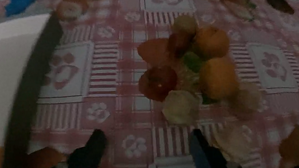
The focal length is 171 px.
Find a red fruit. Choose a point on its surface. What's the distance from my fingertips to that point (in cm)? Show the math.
Where the fingertips would meet: at (146, 134), depth: about 13.1 cm
Red fruit: at (157, 82), depth: about 13.9 cm
Forward = object depth - fingertip depth = 13.9 - 13.1 = 0.8 cm
Right of the fingertips: about 0.9 cm
Down from the fingertips: about -4.1 cm
Straight-line distance = sqrt(forward^2 + right^2 + down^2) = sqrt(0.8^2 + 0.9^2 + (-4.1)^2) = 4.3 cm
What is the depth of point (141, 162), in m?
0.119
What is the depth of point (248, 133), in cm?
12.9
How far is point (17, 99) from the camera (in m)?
0.108
